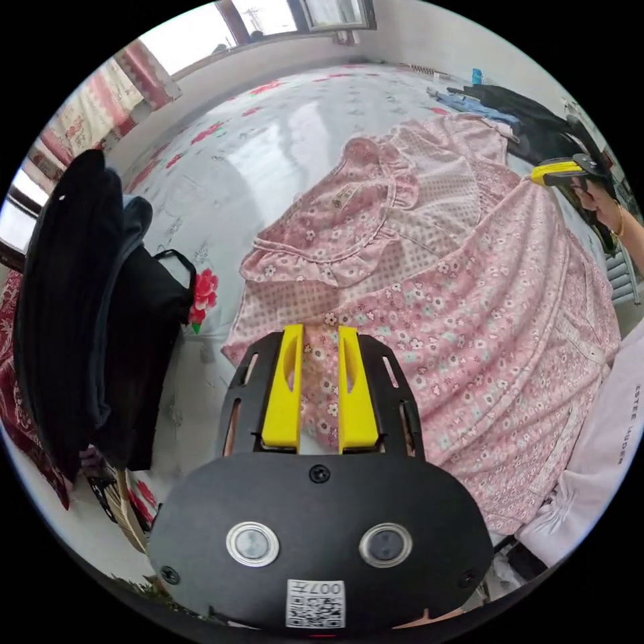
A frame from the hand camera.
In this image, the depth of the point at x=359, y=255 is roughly 0.177 m.
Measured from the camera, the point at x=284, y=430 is 0.063 m away.
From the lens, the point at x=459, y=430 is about 0.132 m away.
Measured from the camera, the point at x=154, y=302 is 0.137 m away.
